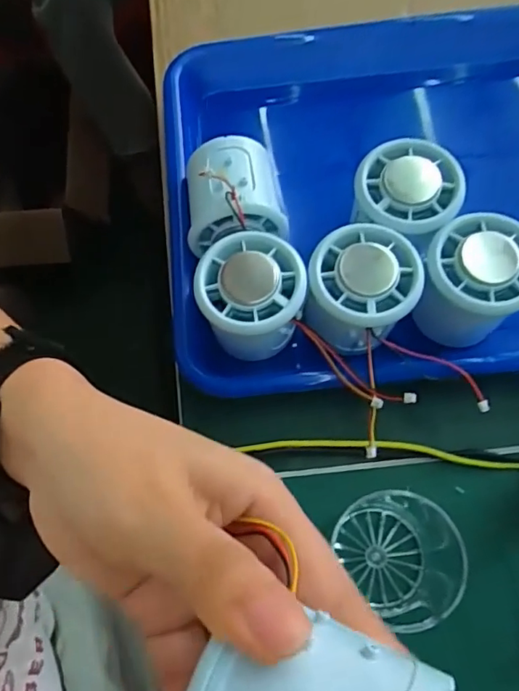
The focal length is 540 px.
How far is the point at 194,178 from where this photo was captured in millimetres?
312

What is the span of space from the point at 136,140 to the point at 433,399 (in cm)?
96.4

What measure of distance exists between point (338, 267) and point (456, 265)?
5.9 cm

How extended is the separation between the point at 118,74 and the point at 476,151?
84.5cm

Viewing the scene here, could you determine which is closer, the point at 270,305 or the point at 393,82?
the point at 270,305

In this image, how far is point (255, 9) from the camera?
45.8 cm

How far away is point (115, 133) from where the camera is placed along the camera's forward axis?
1094 millimetres

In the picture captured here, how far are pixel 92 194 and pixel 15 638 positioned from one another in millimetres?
1027

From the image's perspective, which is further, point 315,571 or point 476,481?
point 476,481

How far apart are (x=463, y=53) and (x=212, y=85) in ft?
0.56

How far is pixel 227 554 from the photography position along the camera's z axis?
134 mm

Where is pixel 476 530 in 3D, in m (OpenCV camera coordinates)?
(0.117, 0.100, 0.293)

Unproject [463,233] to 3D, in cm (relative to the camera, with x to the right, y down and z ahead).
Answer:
(10.5, -5.7, 28.8)

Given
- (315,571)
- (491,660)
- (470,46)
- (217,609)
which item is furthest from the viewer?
(470,46)

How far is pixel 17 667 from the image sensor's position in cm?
25.2

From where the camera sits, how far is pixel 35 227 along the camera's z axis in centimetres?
106.8

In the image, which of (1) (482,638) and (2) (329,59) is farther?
(2) (329,59)

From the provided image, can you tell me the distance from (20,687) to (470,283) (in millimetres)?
298

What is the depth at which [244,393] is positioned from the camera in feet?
0.95

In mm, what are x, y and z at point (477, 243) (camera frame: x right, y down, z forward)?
(110, -51, 281)

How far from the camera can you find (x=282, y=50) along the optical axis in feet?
1.22

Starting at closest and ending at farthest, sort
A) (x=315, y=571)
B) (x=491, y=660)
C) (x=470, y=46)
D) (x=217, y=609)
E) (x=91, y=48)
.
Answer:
(x=217, y=609), (x=315, y=571), (x=491, y=660), (x=470, y=46), (x=91, y=48)

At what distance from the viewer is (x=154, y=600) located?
0.18 metres
